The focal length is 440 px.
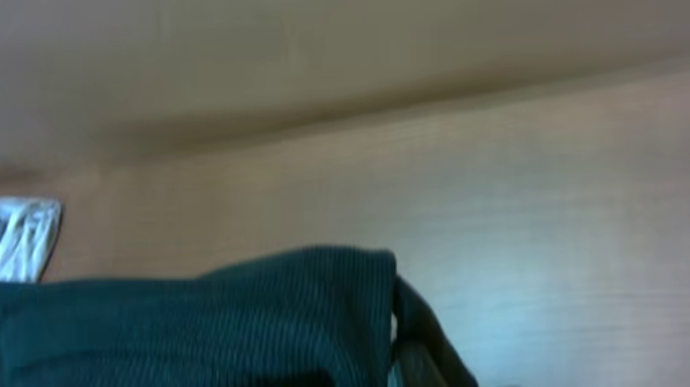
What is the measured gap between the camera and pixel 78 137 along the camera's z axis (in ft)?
2.257

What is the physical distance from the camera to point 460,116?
0.582 m

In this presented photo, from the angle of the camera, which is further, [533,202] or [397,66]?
[397,66]

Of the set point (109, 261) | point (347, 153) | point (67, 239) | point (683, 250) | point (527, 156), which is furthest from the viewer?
point (67, 239)

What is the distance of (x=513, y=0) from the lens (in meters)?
0.442

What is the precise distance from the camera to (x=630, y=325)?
41.7cm

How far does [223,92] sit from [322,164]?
165mm

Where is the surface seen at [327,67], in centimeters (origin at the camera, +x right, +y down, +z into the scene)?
(-2.1, -15.7, 54.1)

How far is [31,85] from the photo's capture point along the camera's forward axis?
571 mm

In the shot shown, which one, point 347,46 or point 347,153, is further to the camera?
point 347,153

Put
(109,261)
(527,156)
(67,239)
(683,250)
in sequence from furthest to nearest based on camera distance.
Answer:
(67,239) → (109,261) → (527,156) → (683,250)

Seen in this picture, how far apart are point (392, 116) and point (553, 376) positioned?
37.6cm

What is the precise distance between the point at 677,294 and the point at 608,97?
245mm

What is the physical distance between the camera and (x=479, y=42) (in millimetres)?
496

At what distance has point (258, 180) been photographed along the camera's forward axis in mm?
652

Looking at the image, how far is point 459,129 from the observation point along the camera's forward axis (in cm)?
57.5

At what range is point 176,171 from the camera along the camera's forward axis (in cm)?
71.8

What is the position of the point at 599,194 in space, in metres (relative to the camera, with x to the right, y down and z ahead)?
(0.287, 0.001, 0.479)

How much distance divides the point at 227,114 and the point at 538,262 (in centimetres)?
45.3

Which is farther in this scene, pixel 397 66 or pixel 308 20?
pixel 397 66

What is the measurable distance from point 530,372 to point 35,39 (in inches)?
25.33

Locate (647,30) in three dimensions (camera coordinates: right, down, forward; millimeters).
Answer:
(347, -187, 474)

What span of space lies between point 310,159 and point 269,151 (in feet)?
0.241
